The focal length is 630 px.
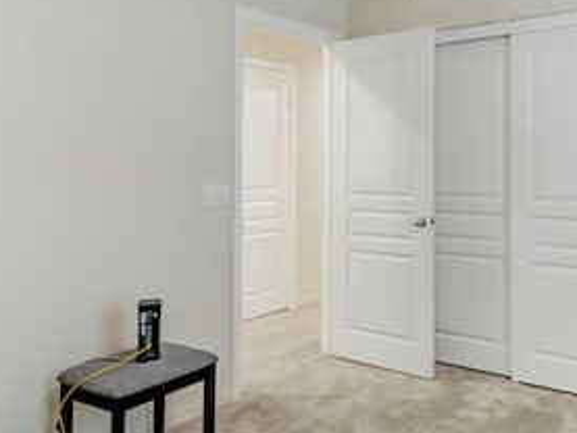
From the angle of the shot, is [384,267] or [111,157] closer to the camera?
[111,157]

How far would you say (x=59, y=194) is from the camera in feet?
9.45

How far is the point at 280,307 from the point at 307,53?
2.26m

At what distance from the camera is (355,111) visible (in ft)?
13.1

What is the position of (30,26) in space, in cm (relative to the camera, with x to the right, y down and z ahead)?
(-102, -79, 274)

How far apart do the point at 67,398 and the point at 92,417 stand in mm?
283

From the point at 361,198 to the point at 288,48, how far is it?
7.16 feet

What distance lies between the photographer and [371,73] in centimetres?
386

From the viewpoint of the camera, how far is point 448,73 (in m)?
3.77

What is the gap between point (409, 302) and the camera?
3740mm

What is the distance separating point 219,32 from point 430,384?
7.47ft

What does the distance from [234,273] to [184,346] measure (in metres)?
0.52

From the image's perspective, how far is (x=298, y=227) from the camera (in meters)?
5.81

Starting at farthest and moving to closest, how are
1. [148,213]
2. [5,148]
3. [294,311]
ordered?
[294,311] > [148,213] > [5,148]

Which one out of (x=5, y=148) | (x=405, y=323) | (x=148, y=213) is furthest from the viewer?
(x=405, y=323)

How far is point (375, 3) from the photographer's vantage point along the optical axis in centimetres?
401

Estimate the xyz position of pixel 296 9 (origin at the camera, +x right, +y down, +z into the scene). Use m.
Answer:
(0.06, -1.28, 3.81)

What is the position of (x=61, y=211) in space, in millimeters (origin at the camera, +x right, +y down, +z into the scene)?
(-913, -41, 2893)

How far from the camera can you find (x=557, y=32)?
3.18 metres

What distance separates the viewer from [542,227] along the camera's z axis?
3360 mm

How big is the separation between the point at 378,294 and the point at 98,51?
2.08m

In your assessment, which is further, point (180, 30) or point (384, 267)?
point (384, 267)

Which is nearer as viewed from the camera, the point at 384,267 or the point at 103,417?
the point at 103,417
